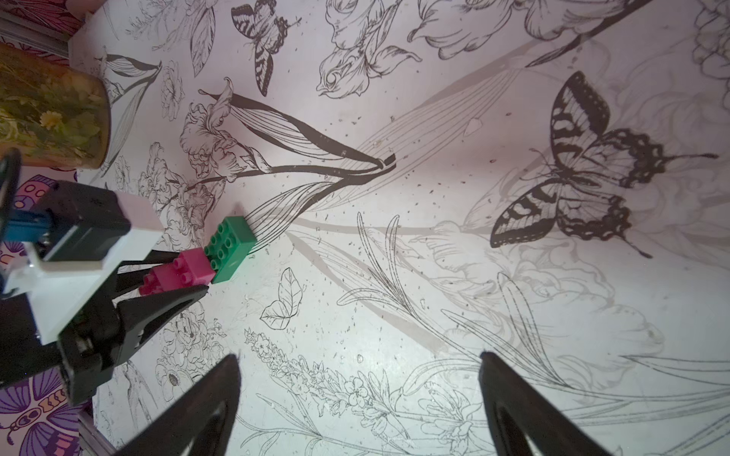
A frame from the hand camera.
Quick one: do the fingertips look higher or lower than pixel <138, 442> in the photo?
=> Higher
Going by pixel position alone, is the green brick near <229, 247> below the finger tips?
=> No
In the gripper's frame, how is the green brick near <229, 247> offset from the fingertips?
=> 12.4 centimeters left, then 4.0 centimeters down, then 14.3 centimeters forward
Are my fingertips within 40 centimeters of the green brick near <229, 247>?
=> Yes
